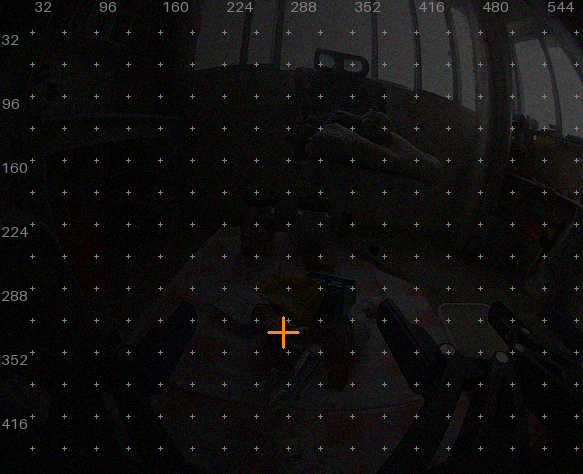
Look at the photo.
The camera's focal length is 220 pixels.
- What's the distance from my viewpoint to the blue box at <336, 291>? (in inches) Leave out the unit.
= 13.9
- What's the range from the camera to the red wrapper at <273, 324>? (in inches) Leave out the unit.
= 12.4
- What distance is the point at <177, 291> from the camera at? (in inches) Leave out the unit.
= 18.0
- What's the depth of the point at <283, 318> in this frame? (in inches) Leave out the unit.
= 13.5
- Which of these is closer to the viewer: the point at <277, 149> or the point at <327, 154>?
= point at <327, 154>
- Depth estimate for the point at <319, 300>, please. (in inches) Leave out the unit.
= 13.7
